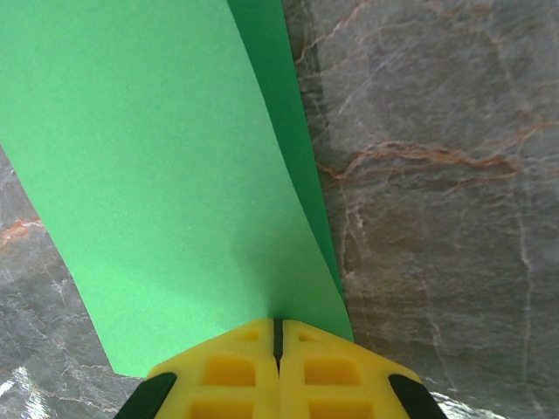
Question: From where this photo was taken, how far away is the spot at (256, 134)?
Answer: It's about 0.074 m away.

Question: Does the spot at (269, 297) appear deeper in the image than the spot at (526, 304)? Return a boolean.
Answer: true

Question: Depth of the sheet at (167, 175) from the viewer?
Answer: Its depth is about 0.087 m.

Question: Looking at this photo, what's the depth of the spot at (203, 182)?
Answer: Maybe 0.084 m.

